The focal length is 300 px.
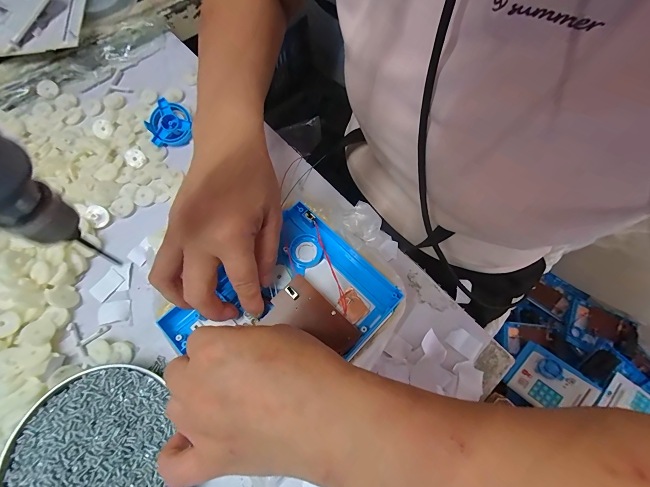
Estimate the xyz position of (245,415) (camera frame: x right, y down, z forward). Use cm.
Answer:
(-3.9, 8.6, 14.7)

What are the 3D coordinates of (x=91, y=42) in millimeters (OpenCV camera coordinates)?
(-311, -267, 393)

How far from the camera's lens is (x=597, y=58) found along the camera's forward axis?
0.483 ft

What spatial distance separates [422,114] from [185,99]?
317 millimetres

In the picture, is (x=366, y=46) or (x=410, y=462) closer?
(x=410, y=462)

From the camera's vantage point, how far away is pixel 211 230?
0.642ft

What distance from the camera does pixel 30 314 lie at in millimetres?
265

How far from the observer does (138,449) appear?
0.23 metres

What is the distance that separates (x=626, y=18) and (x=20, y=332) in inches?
18.22

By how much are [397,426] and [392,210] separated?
0.856 feet

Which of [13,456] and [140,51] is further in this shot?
[140,51]

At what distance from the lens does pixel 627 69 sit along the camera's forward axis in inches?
5.42

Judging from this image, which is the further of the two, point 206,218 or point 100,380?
point 100,380

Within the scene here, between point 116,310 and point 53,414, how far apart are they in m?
0.09

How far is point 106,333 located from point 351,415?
257 mm

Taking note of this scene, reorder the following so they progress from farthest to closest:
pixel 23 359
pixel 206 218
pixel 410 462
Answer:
1. pixel 23 359
2. pixel 206 218
3. pixel 410 462

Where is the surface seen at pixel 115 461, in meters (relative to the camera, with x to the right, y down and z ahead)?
(-0.158, 0.165, 0.223)

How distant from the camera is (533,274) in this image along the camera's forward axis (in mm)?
390

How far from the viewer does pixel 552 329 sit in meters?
0.78

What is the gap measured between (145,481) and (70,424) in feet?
0.23

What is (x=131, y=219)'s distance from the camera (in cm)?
31.9

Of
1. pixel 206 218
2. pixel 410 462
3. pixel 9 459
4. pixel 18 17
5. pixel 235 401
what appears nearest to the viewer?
pixel 410 462

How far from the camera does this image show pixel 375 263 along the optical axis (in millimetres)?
271
